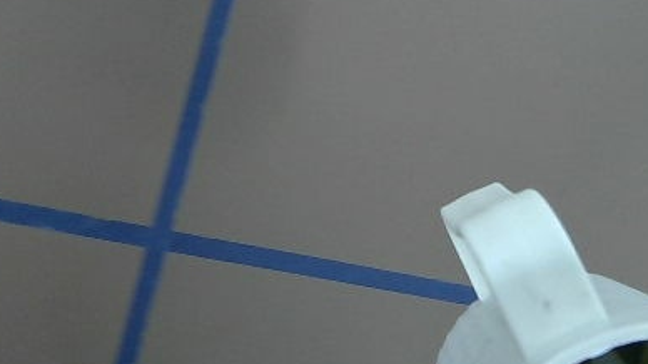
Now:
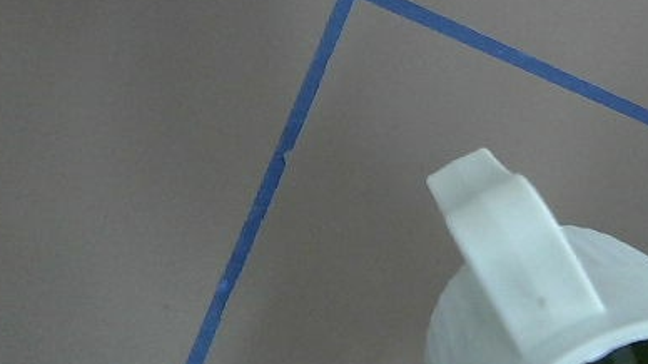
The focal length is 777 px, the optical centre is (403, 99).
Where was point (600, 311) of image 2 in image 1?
moved
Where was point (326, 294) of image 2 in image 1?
out of view
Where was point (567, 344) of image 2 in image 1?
moved
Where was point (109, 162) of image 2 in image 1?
out of view
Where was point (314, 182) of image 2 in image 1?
out of view
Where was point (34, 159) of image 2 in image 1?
out of view
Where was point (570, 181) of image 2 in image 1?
out of view
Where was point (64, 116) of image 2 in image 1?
out of view
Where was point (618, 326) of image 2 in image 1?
moved
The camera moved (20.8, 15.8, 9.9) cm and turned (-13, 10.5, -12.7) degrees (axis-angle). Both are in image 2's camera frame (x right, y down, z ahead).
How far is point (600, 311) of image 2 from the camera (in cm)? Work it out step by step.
In image 1: it moved, so can't triangulate
Estimated depth ≈ 17.2 cm
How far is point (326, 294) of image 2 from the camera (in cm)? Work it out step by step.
In image 1: out of view, so can't triangulate
Estimated depth ≈ 46.9 cm
